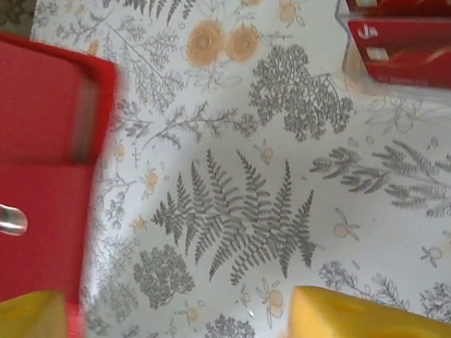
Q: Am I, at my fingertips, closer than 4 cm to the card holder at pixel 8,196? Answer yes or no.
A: No.
